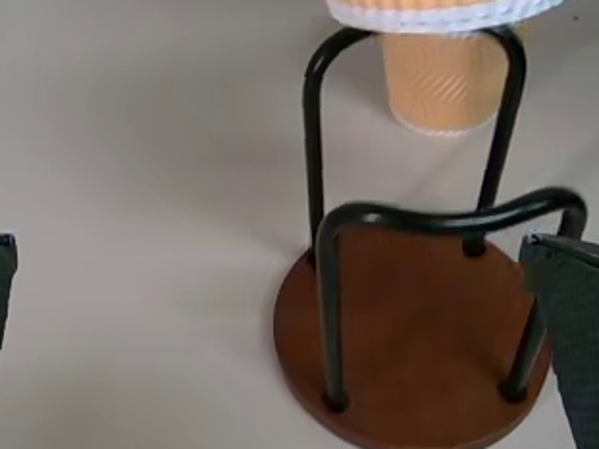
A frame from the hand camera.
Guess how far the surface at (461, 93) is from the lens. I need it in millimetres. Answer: approx. 365 mm
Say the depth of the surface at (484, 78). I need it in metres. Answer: approx. 0.364 m
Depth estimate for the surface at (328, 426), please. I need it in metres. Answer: approx. 0.292 m
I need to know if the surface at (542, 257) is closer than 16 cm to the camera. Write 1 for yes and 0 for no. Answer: 1
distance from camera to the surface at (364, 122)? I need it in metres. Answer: approx. 0.393 m
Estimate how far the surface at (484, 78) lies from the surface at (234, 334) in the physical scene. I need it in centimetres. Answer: approx. 16.6 cm
